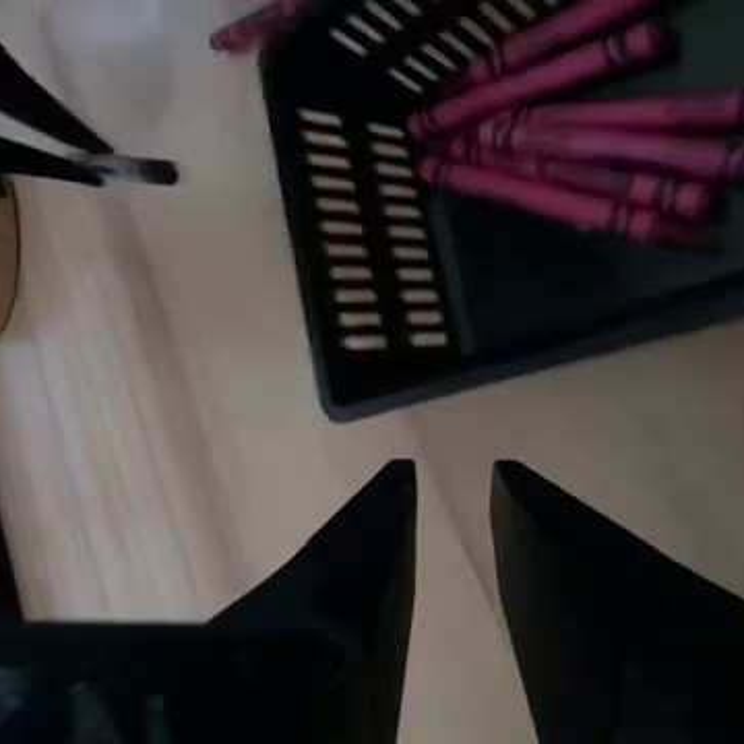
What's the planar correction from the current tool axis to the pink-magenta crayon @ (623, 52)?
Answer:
right 4.7 cm; up 7.6 cm
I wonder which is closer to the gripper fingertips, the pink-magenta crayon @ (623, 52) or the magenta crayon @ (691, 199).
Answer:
the magenta crayon
